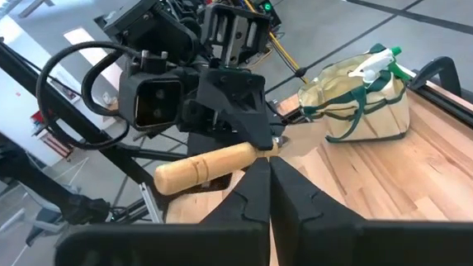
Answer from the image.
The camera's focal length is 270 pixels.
tcp to the gardening bag near [357, 100] along the approach axis, how far
(in centimetres) No need to be exact. 37
how far left or right do the fingers have to go to be in line with the gardening bag near [357, 100]
(in centimetres) No need to be exact. Positive means left. -20
